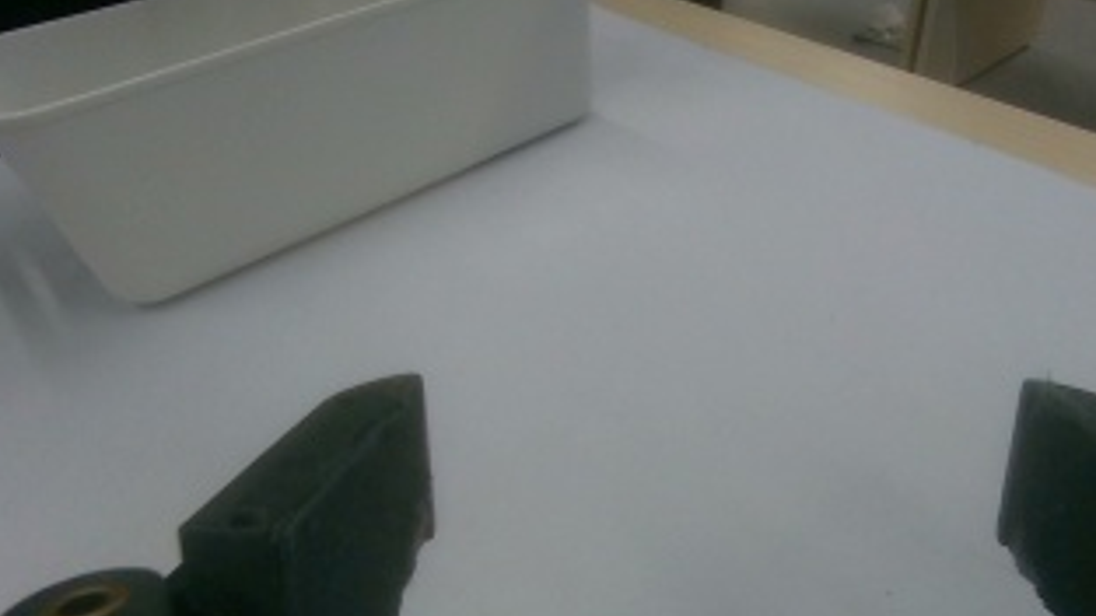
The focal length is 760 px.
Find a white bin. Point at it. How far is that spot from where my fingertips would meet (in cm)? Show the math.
Where the fingertips would meet: pixel (706, 408), depth ≈ 11.2 cm
White bin: pixel (218, 113), depth ≈ 30.4 cm
Forward = object depth − fingertip depth = 30.4 − 11.2 = 19.2 cm
Right of the fingertips ≈ -18.1 cm
Down from the fingertips ≈ -10.7 cm
Distance = √(forward² + right² + down²) = √(19.2² + (-18.1)² + (-10.7)²) = 28.5 cm
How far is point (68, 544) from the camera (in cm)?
24.3
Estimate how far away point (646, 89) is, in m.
0.462
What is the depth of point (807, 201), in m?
0.367
